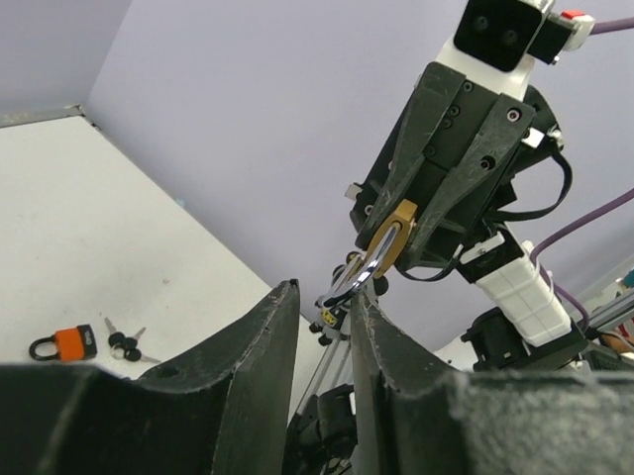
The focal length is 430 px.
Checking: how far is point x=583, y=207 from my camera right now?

approx. 29.6 in

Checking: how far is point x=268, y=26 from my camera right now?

approx. 30.5 in

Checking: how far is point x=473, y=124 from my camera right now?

approx. 9.3 in

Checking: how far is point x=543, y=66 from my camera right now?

approx. 27.3 in

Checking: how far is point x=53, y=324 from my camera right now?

approx. 23.3 in

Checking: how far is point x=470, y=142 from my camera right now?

approx. 9.3 in

